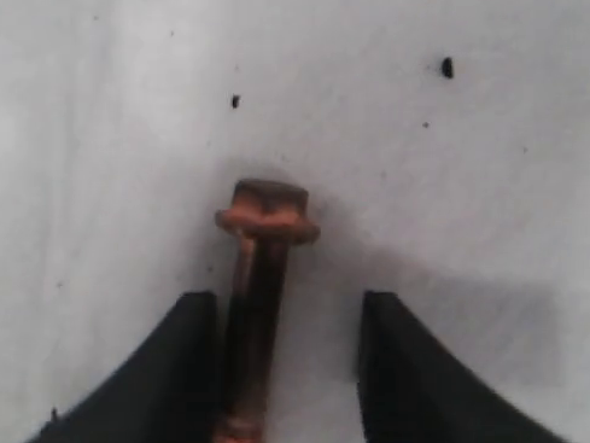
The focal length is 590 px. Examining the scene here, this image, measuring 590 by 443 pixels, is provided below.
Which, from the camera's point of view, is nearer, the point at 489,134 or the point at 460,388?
the point at 460,388

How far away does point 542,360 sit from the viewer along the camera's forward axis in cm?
13.5

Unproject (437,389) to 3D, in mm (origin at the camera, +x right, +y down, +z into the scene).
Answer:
(19, 23, 84)

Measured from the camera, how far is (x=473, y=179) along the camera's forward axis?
0.430 feet

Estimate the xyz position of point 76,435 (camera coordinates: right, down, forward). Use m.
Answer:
(-0.025, 0.025, 0.071)

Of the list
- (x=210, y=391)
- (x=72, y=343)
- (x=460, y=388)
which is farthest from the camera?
(x=72, y=343)

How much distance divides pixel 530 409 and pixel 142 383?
9.1 centimetres

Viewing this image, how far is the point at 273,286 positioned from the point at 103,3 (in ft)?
0.23

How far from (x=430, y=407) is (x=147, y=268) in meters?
0.07

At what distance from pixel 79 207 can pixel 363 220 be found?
0.06 m

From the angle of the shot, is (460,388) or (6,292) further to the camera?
(6,292)

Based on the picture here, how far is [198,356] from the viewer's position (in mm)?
99

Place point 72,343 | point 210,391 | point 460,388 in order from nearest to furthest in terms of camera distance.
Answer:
point 460,388 < point 210,391 < point 72,343

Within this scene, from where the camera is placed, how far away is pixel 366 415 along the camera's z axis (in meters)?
0.12

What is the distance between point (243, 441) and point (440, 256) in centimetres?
5.6

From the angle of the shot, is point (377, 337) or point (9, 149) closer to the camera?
point (377, 337)

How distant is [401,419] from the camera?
0.09 m

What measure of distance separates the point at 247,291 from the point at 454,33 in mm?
71

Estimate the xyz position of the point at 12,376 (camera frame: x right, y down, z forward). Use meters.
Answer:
(-0.061, 0.033, 0.132)

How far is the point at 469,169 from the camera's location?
13.1cm

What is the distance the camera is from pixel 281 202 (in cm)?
11.2

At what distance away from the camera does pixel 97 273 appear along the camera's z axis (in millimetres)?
131

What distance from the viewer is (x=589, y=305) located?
5.29 inches
